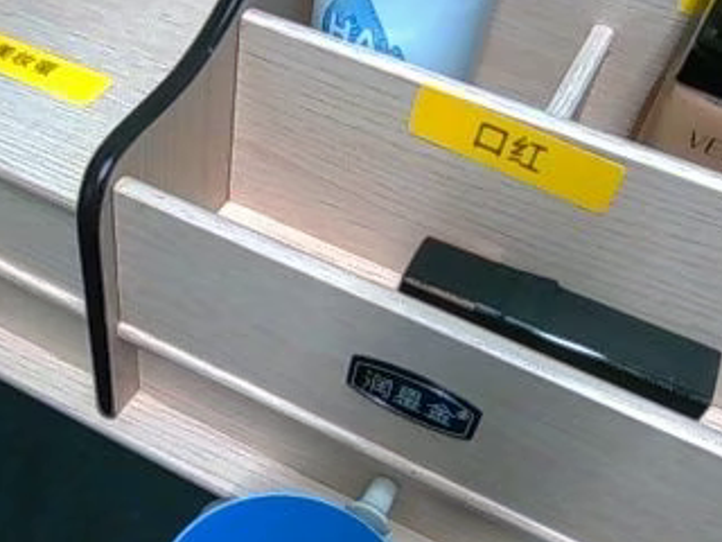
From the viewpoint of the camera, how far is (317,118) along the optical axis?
0.760 ft

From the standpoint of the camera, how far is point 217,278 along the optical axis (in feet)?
0.65

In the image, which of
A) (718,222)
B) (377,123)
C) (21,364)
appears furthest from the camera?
(21,364)

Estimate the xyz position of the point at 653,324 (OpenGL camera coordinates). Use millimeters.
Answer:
(70, -13, -226)

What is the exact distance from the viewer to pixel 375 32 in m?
0.22

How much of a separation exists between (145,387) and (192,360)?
3.9cm

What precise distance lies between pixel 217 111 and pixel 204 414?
0.08m

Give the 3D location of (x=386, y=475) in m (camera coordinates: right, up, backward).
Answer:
(0.006, -0.052, -0.223)

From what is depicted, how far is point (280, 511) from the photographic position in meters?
0.16

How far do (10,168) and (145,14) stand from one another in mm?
76

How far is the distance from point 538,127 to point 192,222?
0.262ft

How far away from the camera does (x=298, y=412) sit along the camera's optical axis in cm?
21.6

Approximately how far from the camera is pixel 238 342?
20.9cm

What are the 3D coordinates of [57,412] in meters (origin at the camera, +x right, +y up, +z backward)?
(-0.089, -0.041, -0.251)

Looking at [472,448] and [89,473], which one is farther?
[89,473]

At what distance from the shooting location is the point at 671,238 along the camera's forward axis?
0.21 m

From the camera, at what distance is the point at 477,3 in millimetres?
222

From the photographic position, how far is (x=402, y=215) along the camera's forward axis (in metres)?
0.24

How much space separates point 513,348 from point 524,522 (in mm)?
50

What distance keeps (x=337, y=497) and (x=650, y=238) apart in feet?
0.34

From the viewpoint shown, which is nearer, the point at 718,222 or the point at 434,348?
the point at 434,348

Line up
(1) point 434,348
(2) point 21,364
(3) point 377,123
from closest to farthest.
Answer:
(1) point 434,348
(3) point 377,123
(2) point 21,364

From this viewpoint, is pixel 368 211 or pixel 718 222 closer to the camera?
pixel 718 222
